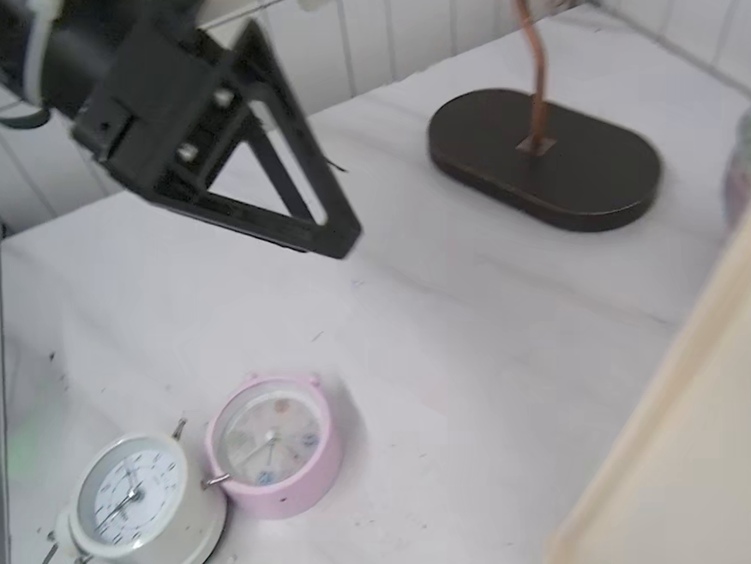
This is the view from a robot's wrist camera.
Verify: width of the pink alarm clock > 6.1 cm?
Yes.

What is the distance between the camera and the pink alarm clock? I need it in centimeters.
About 37.6 cm.

